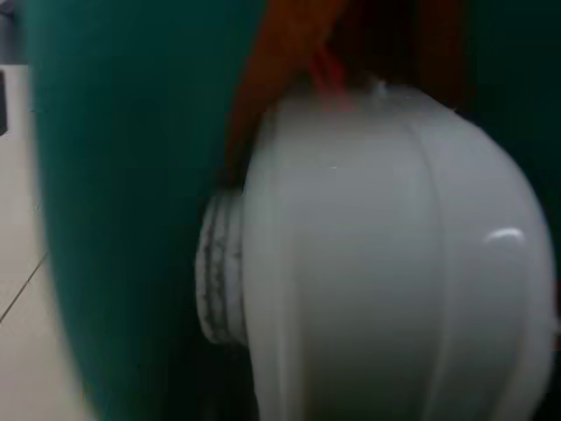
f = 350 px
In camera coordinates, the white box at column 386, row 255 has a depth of 4.8 centimetres.
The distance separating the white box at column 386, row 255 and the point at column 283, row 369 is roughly 2.2 centimetres.
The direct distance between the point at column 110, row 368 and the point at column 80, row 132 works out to 4.0 centimetres.
